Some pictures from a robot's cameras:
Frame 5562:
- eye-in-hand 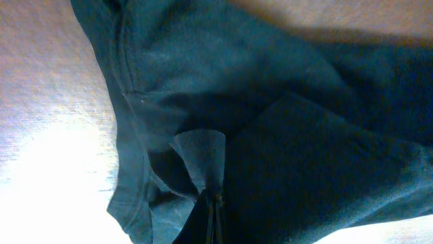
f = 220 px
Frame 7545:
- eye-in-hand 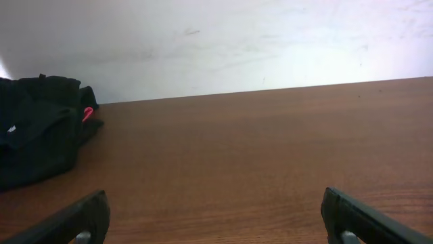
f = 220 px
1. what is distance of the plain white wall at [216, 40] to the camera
about 561 mm
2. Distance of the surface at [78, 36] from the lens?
about 550 mm
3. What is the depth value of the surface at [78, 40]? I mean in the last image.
about 555 mm
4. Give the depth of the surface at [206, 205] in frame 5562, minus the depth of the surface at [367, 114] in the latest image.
-398 mm
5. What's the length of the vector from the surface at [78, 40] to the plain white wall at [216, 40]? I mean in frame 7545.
about 352 mm
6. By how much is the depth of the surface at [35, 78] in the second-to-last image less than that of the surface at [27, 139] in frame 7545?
226 mm
